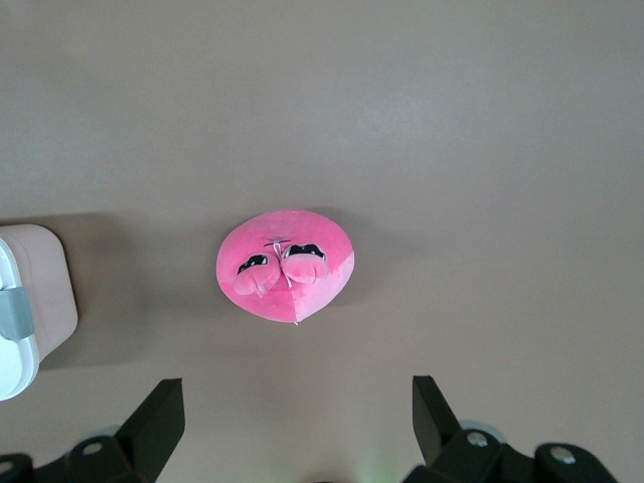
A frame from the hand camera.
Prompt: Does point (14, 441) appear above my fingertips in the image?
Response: No.

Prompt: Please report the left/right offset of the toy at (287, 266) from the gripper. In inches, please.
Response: Maybe 1 in to the left.

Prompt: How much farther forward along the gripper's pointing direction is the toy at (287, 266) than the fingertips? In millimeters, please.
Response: That'd be 272 mm.

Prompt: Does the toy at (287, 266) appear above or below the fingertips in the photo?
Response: In the photo, the toy at (287, 266) is above the fingertips.

